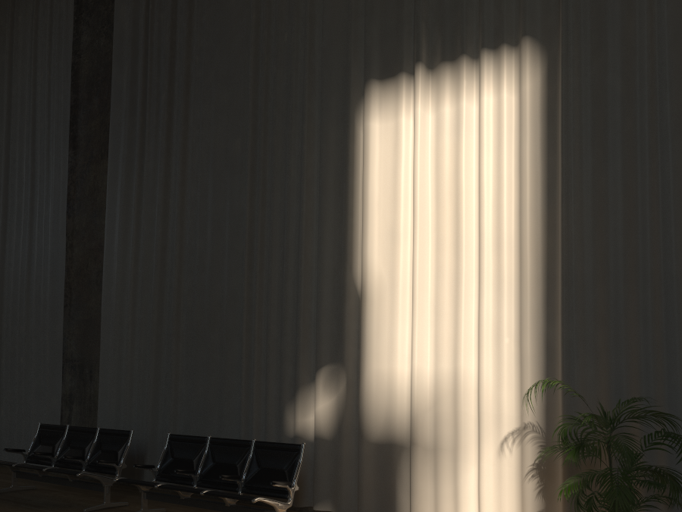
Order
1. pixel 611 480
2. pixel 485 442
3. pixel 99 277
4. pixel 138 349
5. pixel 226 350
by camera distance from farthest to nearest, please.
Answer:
pixel 99 277
pixel 138 349
pixel 226 350
pixel 485 442
pixel 611 480

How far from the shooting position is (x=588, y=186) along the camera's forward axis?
5672 millimetres

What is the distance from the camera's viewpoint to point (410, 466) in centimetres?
601

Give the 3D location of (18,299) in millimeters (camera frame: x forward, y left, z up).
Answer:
(10126, 4928, -669)

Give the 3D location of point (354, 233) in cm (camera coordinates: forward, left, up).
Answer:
(691, -13, 22)

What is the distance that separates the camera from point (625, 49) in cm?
573

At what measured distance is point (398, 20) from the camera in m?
7.00

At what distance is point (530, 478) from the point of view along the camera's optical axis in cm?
542

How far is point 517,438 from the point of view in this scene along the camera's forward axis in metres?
5.61

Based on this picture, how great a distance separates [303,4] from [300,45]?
0.46 m

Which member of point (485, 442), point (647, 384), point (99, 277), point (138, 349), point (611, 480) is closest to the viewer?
point (611, 480)

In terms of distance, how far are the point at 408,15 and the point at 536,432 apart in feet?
13.8

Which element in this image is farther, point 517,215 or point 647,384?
point 517,215

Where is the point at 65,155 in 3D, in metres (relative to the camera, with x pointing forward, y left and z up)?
(9.98, 4.02, 1.45)

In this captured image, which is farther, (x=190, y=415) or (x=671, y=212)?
(x=190, y=415)

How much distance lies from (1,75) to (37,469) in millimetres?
7063

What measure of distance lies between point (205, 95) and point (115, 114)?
5.67 feet

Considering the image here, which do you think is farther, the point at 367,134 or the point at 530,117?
the point at 367,134

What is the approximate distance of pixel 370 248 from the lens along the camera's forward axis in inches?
264

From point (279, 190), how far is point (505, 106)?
2.60 meters

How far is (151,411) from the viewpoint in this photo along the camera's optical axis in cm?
807

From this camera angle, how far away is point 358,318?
22.2 ft

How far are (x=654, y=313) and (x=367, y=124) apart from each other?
10.8ft
